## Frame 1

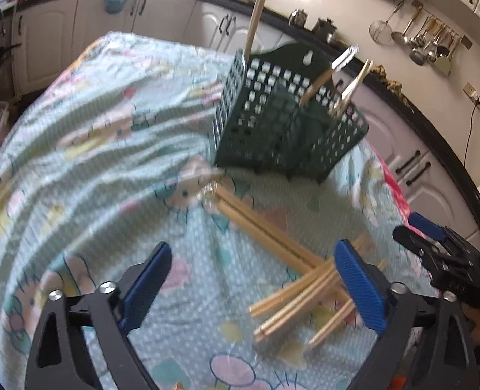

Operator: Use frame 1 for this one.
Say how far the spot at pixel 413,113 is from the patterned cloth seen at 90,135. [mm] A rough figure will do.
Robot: 829 mm
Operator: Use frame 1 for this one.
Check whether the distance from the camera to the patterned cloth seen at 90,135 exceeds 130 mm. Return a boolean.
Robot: True
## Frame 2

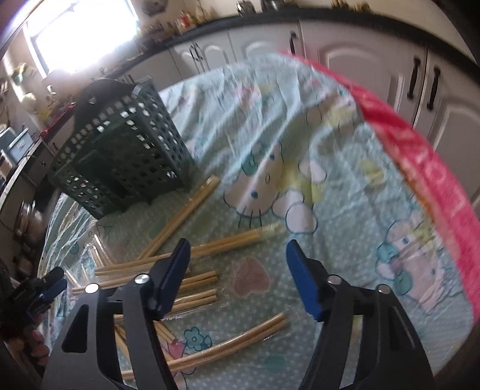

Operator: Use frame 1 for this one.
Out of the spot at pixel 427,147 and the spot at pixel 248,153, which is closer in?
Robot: The spot at pixel 248,153
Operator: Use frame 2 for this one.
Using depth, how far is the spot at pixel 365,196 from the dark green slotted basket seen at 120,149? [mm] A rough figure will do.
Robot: 244 mm
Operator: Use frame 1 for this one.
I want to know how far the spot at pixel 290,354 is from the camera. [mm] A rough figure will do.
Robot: 141 mm
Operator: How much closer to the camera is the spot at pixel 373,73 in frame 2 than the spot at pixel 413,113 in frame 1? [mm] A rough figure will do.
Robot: 169 mm
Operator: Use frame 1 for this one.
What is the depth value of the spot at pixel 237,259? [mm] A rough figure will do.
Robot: 184 mm
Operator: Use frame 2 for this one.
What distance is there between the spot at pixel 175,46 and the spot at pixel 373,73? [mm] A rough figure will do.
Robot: 1321 mm
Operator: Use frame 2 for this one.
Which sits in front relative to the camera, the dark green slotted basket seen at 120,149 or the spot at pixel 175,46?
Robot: The dark green slotted basket seen at 120,149
